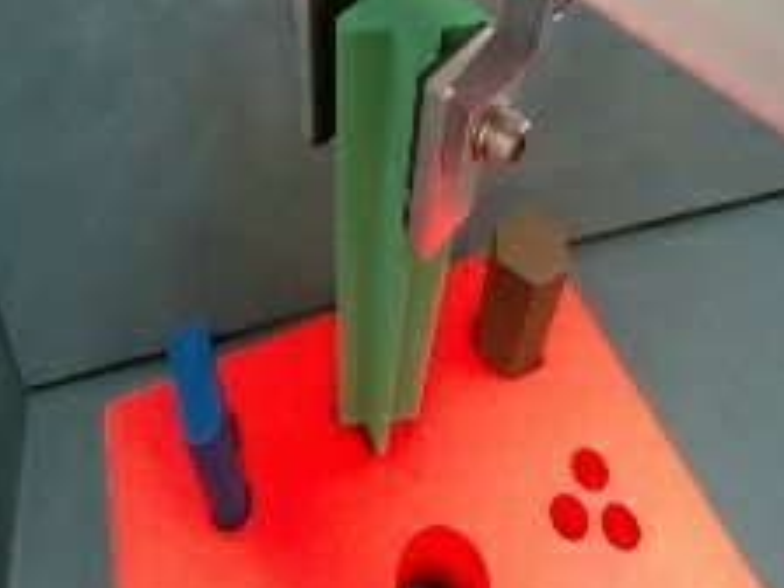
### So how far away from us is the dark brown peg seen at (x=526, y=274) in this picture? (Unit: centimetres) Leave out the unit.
21.8

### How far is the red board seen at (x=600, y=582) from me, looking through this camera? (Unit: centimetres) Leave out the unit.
20.9

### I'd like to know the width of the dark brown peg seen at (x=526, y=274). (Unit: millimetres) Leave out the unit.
29

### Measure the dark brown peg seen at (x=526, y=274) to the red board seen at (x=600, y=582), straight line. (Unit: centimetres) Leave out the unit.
9.3

